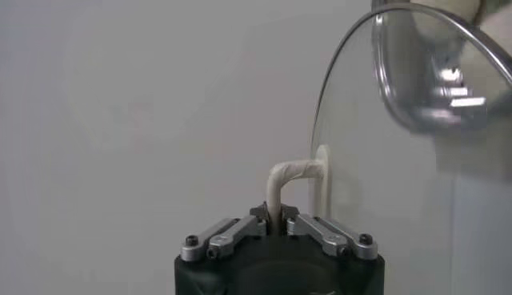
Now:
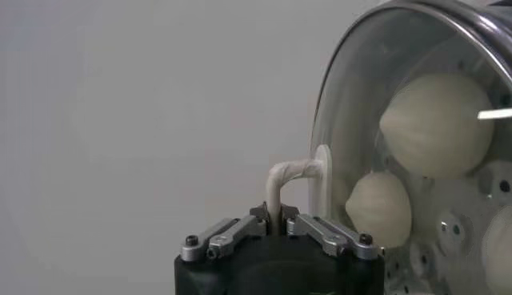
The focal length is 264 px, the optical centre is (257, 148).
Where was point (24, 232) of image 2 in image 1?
[107, 111]
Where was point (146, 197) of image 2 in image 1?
[208, 80]
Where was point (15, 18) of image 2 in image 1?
out of view
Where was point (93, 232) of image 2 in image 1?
[163, 113]
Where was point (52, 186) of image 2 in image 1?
[128, 70]
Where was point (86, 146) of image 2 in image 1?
[156, 32]
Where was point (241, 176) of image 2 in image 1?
[295, 58]
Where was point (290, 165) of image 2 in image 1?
moved
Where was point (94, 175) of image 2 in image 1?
[163, 60]
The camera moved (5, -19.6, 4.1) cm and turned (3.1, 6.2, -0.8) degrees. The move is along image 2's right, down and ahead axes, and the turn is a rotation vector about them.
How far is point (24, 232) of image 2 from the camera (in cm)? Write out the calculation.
In image 1: (107, 111)
Lens distortion: small
With the camera's turn undone = (107, 111) rotated by (-3.1, -6.2, 0.8) degrees = (68, 121)
Parallax in y = 121 - 232 = -111 px
Pixels from centre = 121 - 148 = -27 px
Depth = (focal length · move down - pixels from centre · move ahead) / parallax = (264 · (-19.6) - (-27) · 4.1) / (-111) = (-5174.4 - (-110.7)) / (-111) = -5063.7 / (-111) = 45.6 cm
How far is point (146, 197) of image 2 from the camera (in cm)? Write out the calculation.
In image 1: (208, 80)
Lens distortion: small
With the camera's turn undone = (208, 80) rotated by (-3.1, -6.2, 0.8) degrees = (179, 93)
Parallax in y = 93 - 197 = -104 px
Pixels from centre = 93 - 148 = -55 px
Depth = (focal length · move down - pixels from centre · move ahead) / parallax = (264 · (-19.6) - (-55) · 4.1) / (-104) = (-5174.4 - (-225.5)) / (-104) = -4948.9 / (-104) = 47.6 cm
